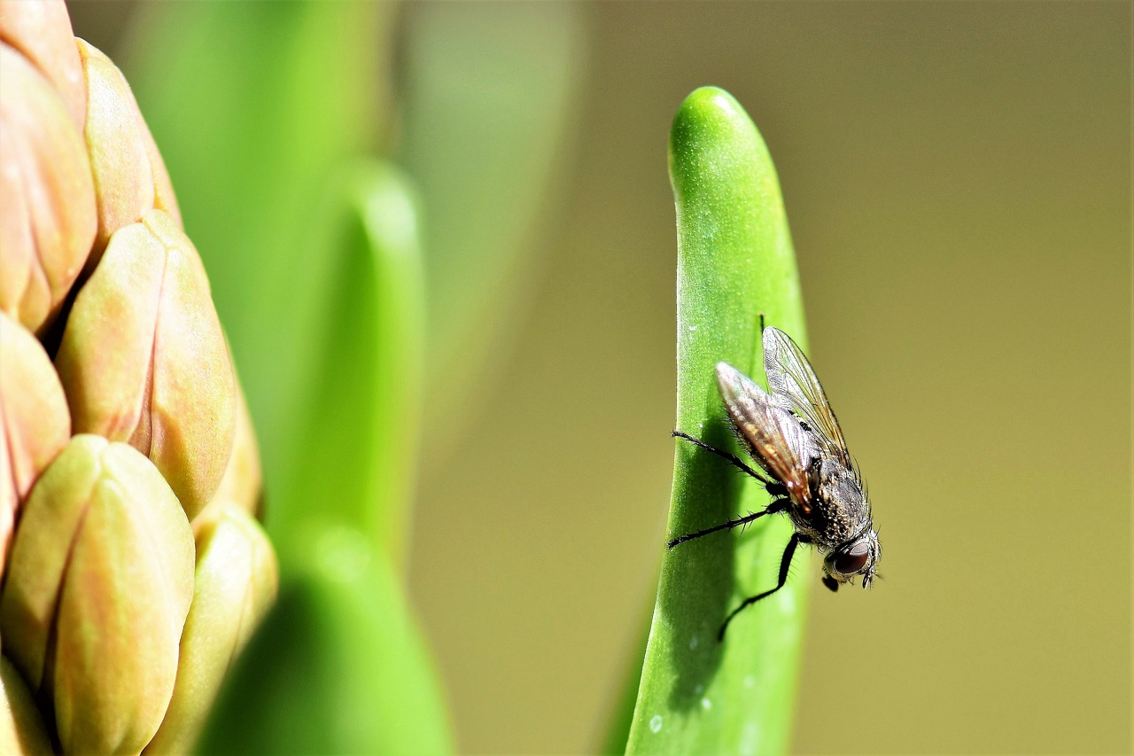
3 inches: is the fly seen at 796,467 farther than that from the camera? True or false?

false

I'd like to know which is nearer the camera: the spot at pixel 244,201 or the spot at pixel 254,580.

the spot at pixel 254,580

What's the range from the camera to the leaf blade seen at 703,482?

1.7 inches

Tell me how far into the scene the blurred green leaf seen at 351,517 sits, measured from the camera.

2.1 inches

Depth to the spot at pixel 131,432, please.

1.4 inches

So is the spot at pixel 363,610 further from the camera than 0.7 inches, would you say? True or false?

true

Using depth, how far is the leaf blade seen at 703,482 from the fly seen at 796,467?

0.3 inches

